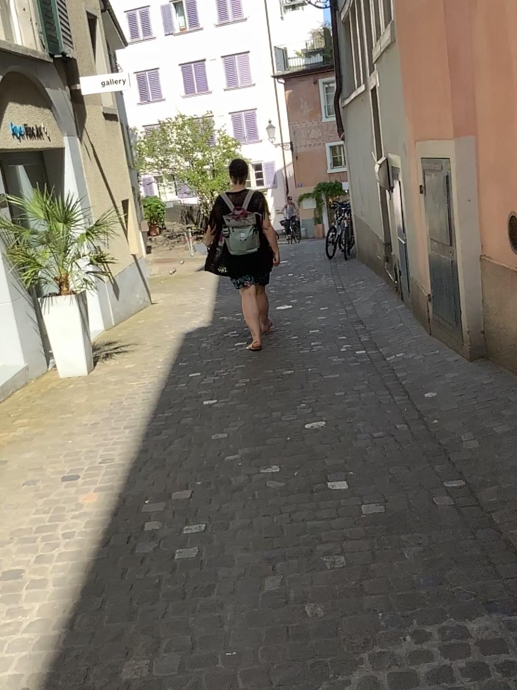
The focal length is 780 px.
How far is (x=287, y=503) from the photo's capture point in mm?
3415

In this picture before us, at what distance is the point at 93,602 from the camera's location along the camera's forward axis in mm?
2759

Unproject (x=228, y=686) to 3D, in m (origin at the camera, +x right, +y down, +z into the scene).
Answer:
(-0.08, 0.97, 2.21)

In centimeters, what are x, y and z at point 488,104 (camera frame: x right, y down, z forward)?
(129, -135, 438)

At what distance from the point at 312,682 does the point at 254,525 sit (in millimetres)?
1081

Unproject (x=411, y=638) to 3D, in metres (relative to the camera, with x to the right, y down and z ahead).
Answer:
(0.46, 0.88, 2.32)

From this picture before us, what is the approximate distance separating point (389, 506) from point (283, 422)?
53.3 inches

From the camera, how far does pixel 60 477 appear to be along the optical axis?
4070 millimetres

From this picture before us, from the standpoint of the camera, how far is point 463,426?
4.09 metres

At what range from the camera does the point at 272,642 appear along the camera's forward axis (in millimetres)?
2392

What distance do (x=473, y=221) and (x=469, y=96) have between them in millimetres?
756

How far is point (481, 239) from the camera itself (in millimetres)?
4833

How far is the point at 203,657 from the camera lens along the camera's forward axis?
93.0 inches

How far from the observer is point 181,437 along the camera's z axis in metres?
4.48

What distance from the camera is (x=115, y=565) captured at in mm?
3011
